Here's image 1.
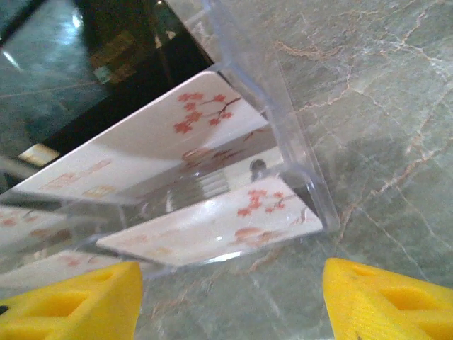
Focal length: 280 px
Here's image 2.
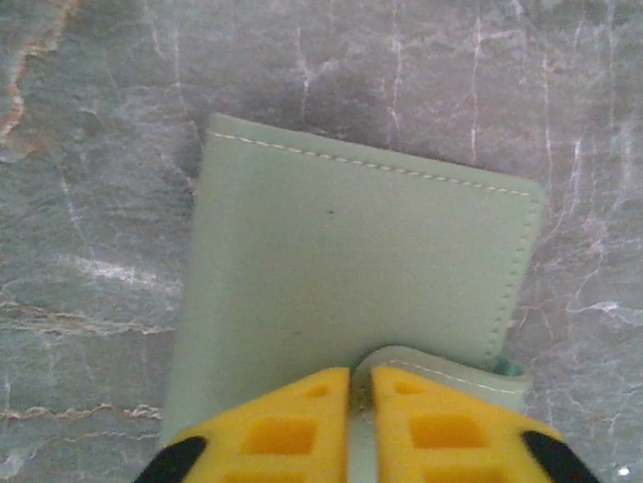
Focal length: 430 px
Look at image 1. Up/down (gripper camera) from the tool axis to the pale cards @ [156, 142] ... up
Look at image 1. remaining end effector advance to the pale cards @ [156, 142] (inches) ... 0.5
